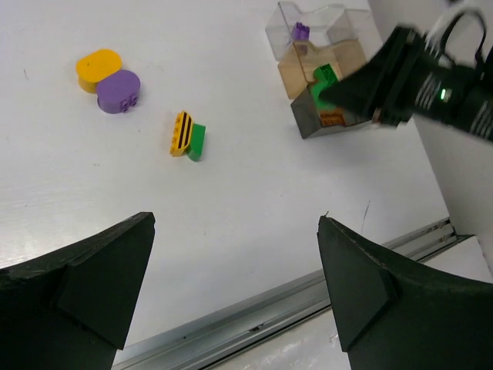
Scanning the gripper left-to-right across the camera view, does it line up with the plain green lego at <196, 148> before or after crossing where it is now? before
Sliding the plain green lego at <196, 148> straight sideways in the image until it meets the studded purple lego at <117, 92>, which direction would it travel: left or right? left
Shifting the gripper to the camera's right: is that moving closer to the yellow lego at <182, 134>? no
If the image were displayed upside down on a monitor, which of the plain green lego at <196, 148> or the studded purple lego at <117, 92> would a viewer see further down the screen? the studded purple lego
